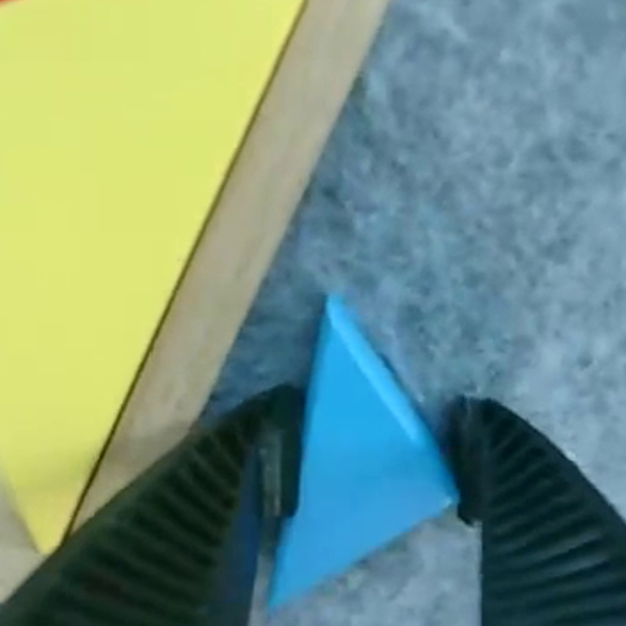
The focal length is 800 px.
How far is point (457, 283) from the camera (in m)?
0.117
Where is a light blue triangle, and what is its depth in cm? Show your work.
Position in the image: (376, 479)
Edges: (303, 452), (452, 480)
Apparent span = sqrt((452 - 303)**2 + (480 - 452)**2) = 152 px
Physical span ~ 2.1 cm
Depth = focal length * physical span / apparent span = 800 * 2.1 / 152 = 11.1 cm
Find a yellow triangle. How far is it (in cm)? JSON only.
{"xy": [40, 141], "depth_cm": 10.2}
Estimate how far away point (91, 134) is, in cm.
10.2
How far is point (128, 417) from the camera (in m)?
0.110
